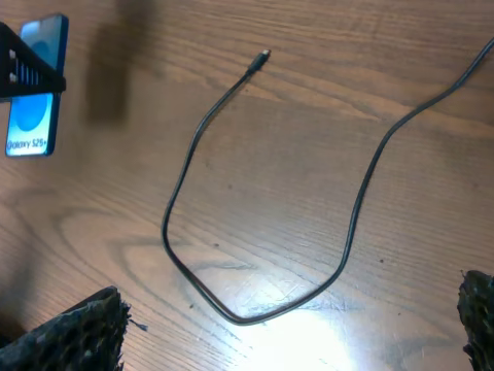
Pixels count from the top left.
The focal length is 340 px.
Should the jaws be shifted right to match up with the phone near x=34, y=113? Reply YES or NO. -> NO
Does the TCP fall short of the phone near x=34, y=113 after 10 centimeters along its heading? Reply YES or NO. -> YES
